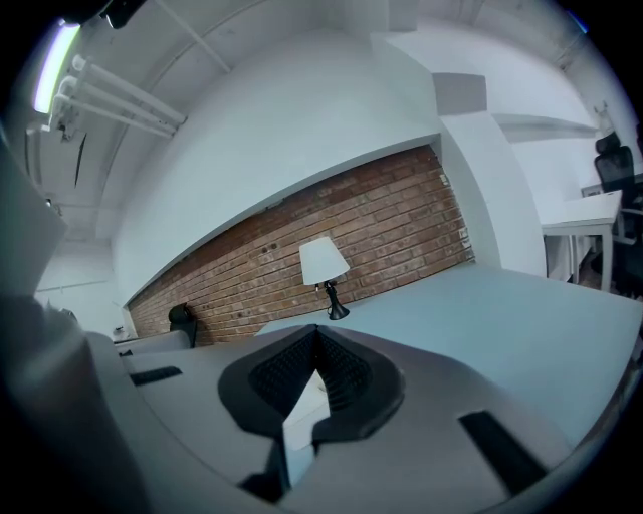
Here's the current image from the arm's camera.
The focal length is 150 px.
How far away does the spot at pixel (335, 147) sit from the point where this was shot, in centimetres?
63.4 cm or so.
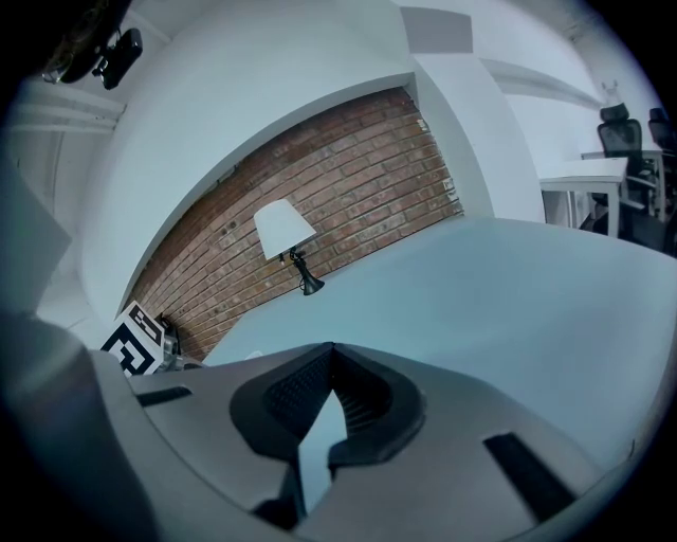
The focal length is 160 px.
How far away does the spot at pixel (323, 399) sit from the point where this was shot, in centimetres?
9.0 cm or so.
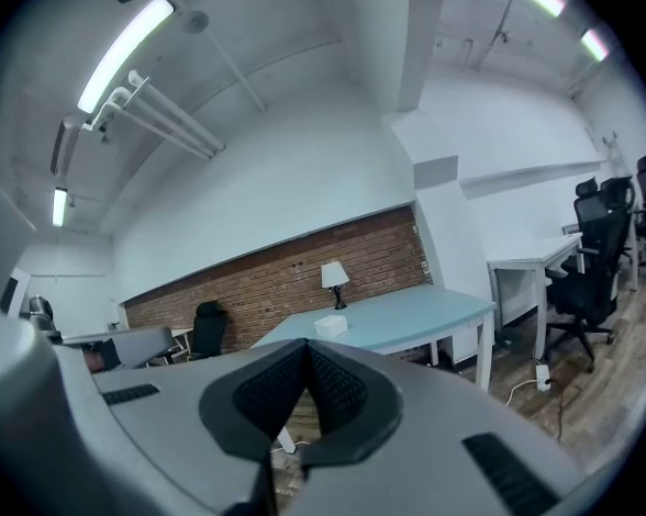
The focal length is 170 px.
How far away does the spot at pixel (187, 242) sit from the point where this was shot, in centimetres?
159.5 cm or so.
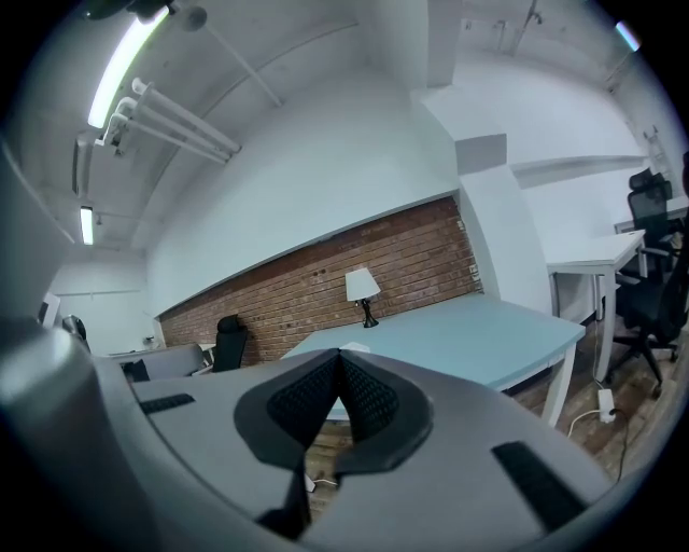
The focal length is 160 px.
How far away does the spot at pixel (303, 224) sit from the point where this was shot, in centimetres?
112.7 cm or so.
